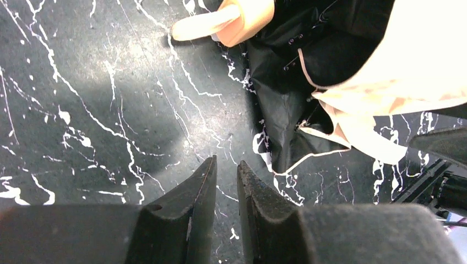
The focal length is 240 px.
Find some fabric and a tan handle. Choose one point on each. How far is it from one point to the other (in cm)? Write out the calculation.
Fabric: pixel (344, 40), depth ~ 15.3 cm
Tan handle: pixel (196, 27), depth ~ 15.6 cm
Offset in the image plane ~ 9.6 cm
Depth offset = 15.6 - 15.3 = 0.3 cm
Straight-line distance = sqrt(offset in the image plane**2 + depth offset**2) = sqrt(9.6**2 + 0.3**2) = 9.6 cm
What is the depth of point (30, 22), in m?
0.148
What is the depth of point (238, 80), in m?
0.216
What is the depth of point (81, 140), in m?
0.172
